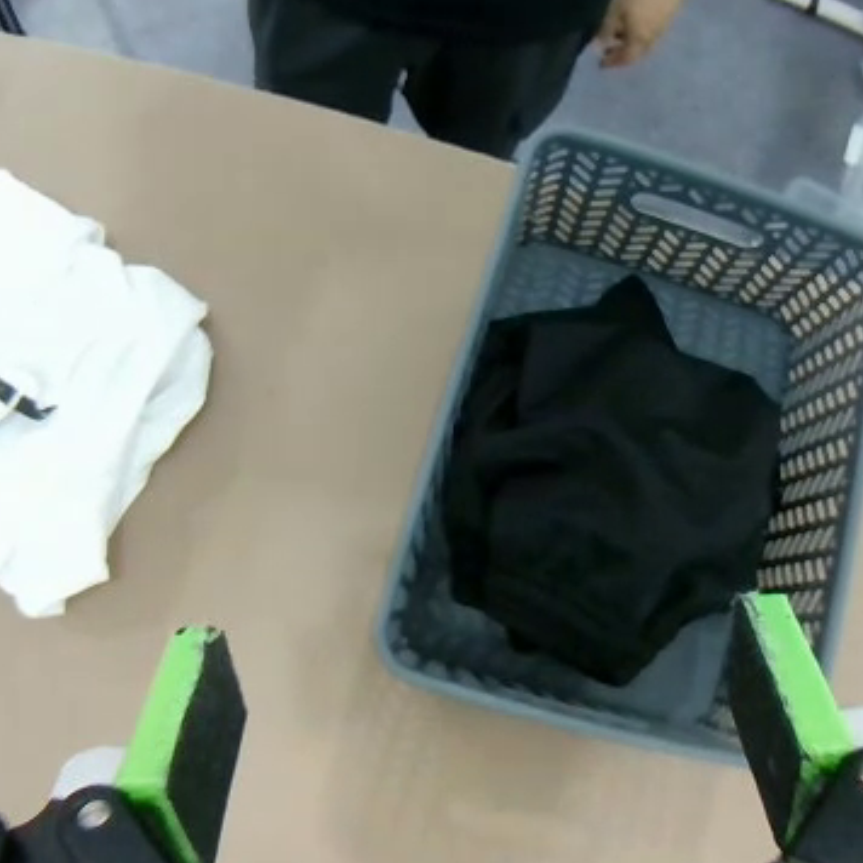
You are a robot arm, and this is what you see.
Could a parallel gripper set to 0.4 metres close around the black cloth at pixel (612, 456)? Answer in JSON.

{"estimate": true}

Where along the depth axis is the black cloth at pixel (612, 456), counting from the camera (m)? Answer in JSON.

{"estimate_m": 0.405}

